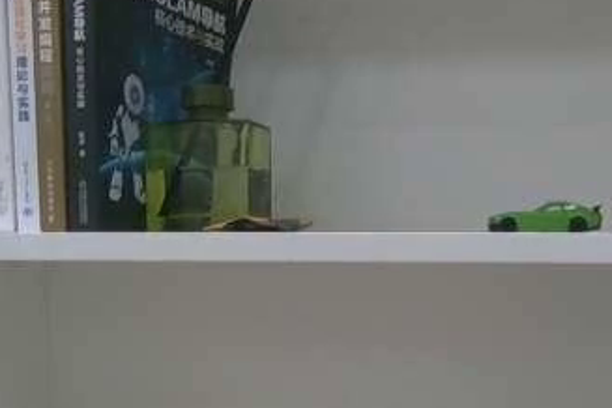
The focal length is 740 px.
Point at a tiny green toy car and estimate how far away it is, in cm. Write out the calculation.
Pixel: (554, 216)
Edges: (493, 217), (601, 217)
Span in pixels = 601 - 493 = 108 px
Real span ≈ 7.8 cm
Distance from the camera = focal length × real span / span in pixels = 740 × 7.8 / 108 = 53.4 cm
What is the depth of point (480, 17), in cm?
66.2
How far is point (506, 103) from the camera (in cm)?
66.7
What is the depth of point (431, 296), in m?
0.692
